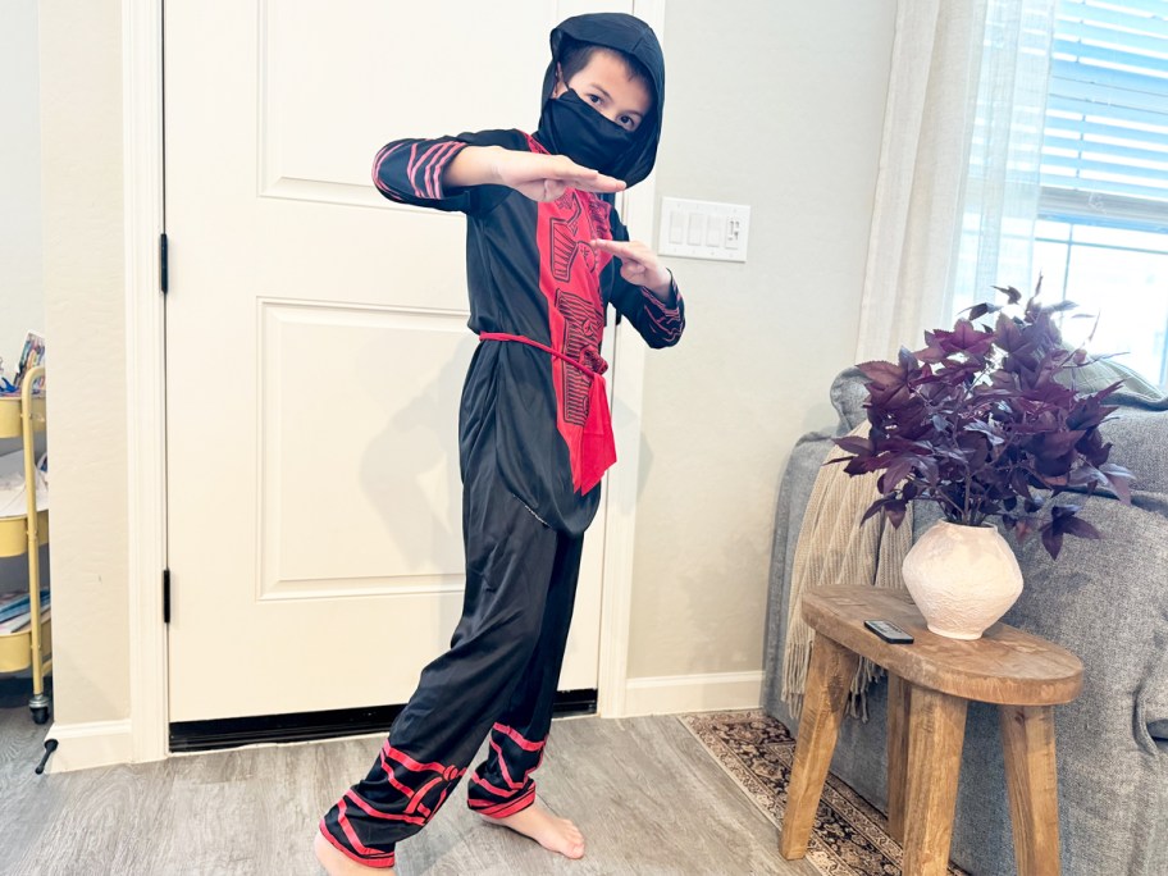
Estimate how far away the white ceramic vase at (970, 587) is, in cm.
116.6
